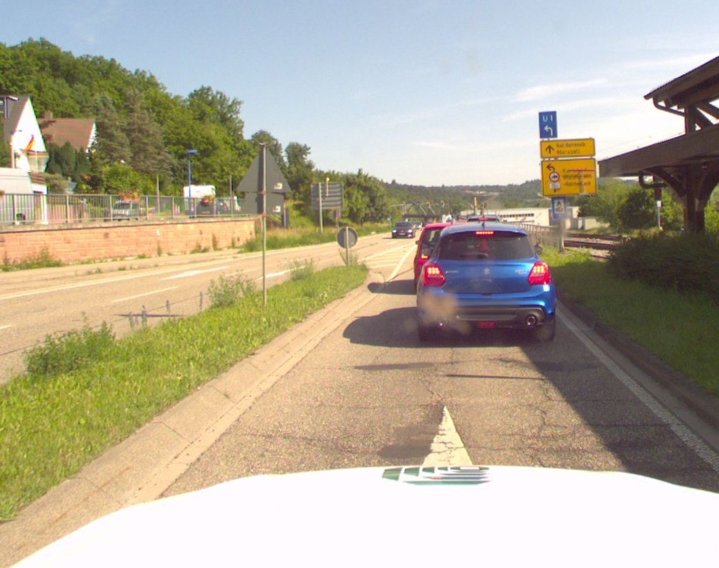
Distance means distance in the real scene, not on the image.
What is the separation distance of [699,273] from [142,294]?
37.5ft

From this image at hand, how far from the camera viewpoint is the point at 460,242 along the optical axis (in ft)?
30.1

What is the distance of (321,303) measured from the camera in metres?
11.1

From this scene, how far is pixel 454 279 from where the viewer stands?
799cm

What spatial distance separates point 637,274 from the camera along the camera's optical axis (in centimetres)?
1281

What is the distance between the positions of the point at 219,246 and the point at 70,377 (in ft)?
96.7

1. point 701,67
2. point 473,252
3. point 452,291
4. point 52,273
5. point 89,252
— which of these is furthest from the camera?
point 89,252

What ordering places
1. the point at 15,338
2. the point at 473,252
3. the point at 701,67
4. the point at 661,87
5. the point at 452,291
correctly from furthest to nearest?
the point at 661,87, the point at 701,67, the point at 15,338, the point at 473,252, the point at 452,291

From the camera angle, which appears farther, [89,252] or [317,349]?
[89,252]

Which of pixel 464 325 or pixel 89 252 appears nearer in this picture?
pixel 464 325

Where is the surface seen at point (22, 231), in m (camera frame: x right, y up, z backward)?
(-10.50, 1.76, -22.09)

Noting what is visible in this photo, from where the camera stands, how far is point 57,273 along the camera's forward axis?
66.2ft

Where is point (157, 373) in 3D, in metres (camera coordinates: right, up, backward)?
(-1.73, -0.75, -6.15)

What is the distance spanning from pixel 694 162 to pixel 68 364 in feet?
41.4

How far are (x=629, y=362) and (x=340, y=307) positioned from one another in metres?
5.53

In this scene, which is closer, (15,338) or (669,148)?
(15,338)

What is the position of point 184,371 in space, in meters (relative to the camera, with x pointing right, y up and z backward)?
(-1.53, -0.75, -6.26)

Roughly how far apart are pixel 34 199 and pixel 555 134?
17.4 metres

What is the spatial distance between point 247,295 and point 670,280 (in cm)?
754

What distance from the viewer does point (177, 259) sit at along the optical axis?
2659 cm

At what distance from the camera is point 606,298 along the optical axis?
995 cm

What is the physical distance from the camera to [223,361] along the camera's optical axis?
6608mm

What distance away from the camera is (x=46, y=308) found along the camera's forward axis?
13.4m
